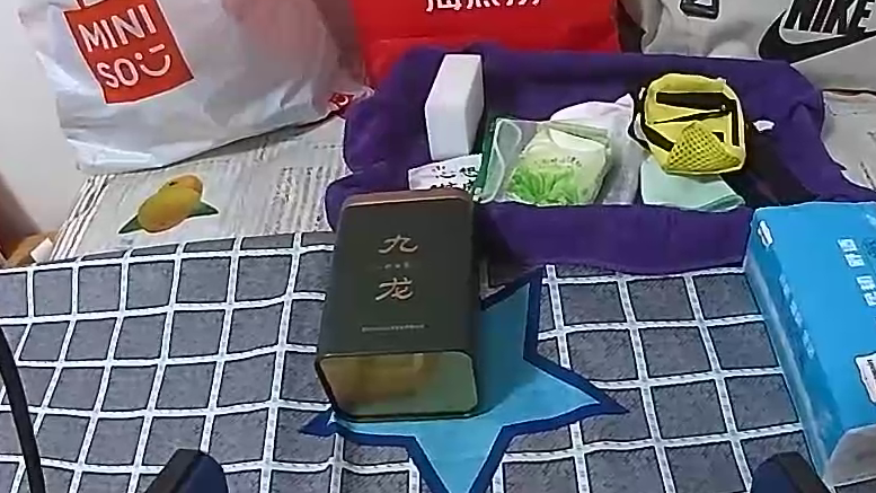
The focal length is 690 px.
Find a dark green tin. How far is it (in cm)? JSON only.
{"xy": [401, 306], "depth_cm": 34.7}
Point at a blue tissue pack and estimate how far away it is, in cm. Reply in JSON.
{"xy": [860, 337], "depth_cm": 31.1}
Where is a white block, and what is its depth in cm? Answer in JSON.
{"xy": [456, 103], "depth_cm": 48.8}
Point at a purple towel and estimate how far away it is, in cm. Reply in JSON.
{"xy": [612, 230], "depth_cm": 41.7}
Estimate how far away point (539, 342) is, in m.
0.40
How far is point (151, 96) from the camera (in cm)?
48.4
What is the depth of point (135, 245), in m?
0.49
